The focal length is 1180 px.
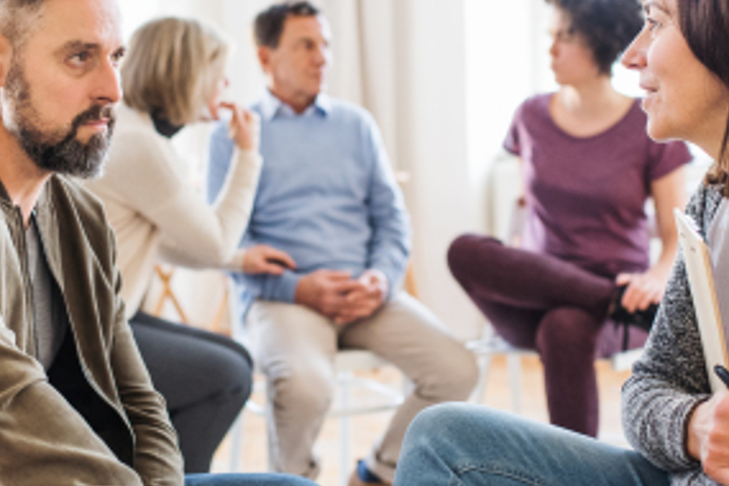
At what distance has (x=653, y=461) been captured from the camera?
1347 mm

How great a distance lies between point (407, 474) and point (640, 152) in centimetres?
170

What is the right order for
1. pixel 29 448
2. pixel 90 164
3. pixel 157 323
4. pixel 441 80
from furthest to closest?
1. pixel 441 80
2. pixel 157 323
3. pixel 90 164
4. pixel 29 448

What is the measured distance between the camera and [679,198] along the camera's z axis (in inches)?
113

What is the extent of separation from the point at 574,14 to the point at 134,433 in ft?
5.64

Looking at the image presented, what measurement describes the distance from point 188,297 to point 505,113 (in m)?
1.52

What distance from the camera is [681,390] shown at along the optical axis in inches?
54.5

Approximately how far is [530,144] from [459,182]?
1722 mm

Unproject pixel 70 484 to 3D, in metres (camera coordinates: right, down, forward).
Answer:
(-0.28, 0.23, 1.12)

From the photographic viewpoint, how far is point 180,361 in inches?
99.3

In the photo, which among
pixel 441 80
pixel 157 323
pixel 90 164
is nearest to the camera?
pixel 90 164

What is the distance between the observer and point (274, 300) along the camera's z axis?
2.95 metres

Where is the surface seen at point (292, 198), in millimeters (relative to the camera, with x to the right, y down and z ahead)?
(-190, -119, 3100)

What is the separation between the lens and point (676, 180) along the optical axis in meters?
2.85

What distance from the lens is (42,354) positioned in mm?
1484

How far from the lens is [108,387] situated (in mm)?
1496

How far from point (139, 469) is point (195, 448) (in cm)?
103

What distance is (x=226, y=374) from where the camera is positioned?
255 cm

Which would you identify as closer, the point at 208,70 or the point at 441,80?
the point at 208,70

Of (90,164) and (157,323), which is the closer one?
(90,164)

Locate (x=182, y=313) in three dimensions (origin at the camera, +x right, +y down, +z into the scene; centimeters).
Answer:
(-70, 27, 454)

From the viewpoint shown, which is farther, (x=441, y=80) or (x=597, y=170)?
(x=441, y=80)

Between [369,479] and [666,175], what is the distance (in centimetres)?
112
